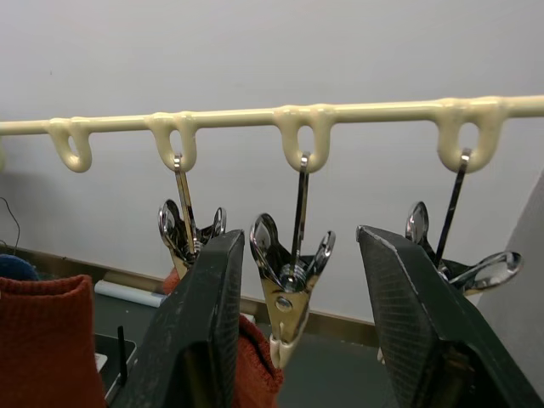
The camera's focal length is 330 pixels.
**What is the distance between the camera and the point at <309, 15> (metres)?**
0.691 m

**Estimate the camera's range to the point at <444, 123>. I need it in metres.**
0.120 m

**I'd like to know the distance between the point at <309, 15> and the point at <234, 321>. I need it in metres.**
0.748 m

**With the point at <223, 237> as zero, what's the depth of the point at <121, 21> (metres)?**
0.672 m

